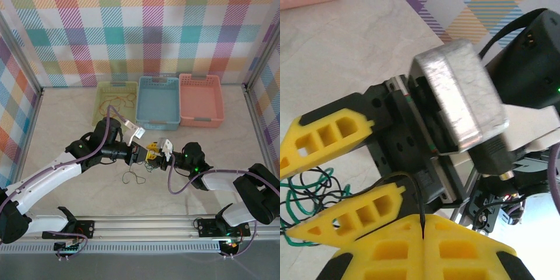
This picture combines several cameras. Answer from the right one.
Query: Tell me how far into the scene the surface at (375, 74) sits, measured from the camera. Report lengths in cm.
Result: 41.9cm
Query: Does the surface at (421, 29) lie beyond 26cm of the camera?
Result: yes
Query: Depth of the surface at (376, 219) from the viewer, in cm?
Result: 12.5cm
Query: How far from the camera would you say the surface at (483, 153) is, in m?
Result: 0.097m
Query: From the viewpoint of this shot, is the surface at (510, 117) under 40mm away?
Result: no
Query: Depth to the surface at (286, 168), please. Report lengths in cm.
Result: 11.7cm
